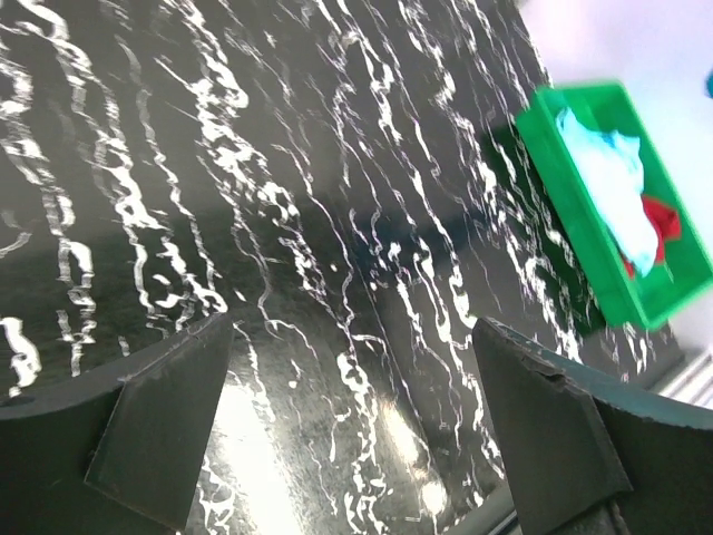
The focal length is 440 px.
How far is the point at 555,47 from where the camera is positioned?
79.7 cm

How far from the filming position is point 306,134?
0.489 meters

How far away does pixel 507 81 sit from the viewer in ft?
2.271

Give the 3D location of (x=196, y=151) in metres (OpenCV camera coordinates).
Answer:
(-0.158, -0.118, 0.424)

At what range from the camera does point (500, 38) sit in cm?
72.0

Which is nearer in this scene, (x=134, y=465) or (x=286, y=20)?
(x=134, y=465)

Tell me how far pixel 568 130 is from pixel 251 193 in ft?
1.691

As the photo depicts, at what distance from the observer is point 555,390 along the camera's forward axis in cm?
9.0

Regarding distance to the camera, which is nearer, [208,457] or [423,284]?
[208,457]

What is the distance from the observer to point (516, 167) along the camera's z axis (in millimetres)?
639

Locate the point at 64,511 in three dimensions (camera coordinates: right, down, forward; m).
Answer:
(-0.048, 0.039, 0.069)

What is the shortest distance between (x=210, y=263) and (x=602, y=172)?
55.9 cm

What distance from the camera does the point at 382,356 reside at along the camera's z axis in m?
0.453

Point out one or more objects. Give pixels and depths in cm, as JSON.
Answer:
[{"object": "tray", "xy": [579, 201], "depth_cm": 60.7}]

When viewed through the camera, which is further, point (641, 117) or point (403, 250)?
point (641, 117)

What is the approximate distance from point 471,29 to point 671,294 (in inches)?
20.67

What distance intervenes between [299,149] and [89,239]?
0.740 feet

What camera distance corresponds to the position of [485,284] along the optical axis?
546mm
